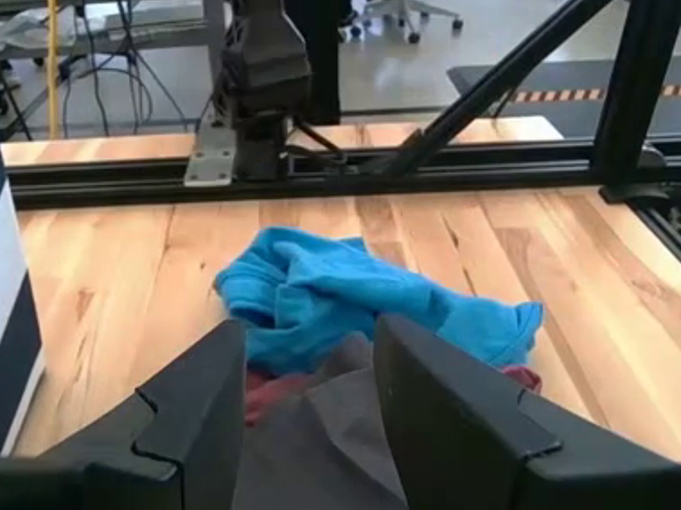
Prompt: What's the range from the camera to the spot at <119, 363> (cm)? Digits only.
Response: 42.8

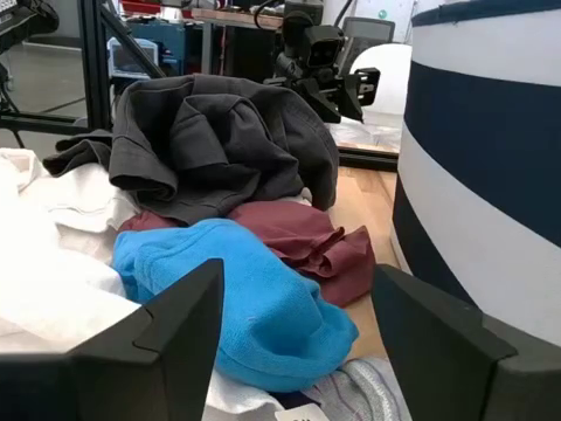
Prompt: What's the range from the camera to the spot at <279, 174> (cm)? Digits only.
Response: 45.0

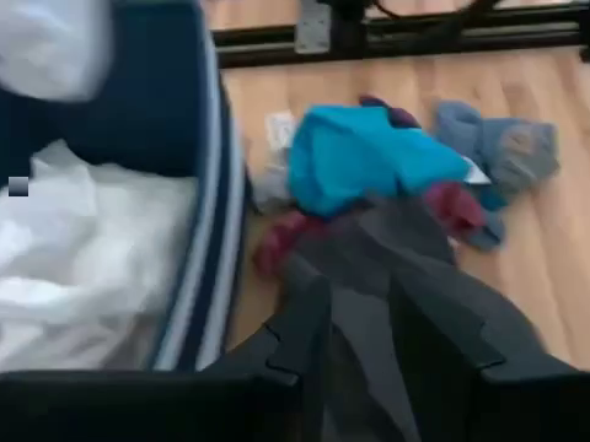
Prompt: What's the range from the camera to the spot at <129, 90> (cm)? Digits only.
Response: 40.3

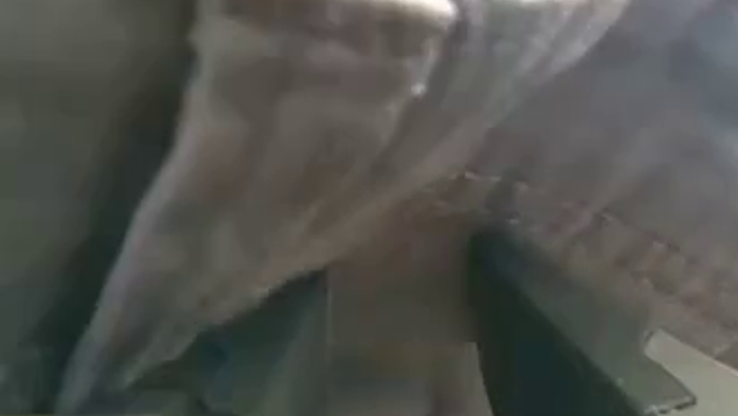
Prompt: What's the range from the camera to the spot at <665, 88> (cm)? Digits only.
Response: 9.3

